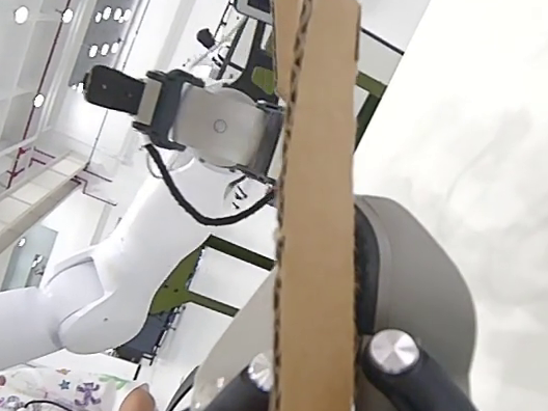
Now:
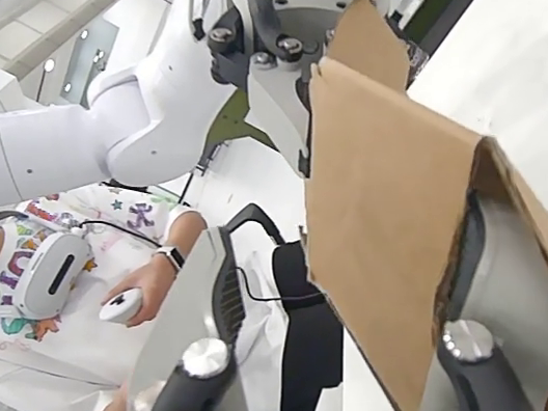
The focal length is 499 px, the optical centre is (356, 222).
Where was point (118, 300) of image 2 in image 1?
out of view
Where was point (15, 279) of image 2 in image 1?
out of view
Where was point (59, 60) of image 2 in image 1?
out of view
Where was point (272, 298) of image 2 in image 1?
out of view
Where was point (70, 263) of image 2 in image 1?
out of view
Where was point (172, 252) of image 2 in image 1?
out of view
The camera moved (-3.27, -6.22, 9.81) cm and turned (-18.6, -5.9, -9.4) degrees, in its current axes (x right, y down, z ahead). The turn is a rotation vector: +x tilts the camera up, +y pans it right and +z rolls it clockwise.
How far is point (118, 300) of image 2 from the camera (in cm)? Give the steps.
Same point in image 1: out of view, so can't triangulate
Estimated depth ~ 82.6 cm
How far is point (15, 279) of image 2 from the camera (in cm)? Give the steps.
Same point in image 1: out of view, so can't triangulate
Estimated depth ~ 80.2 cm
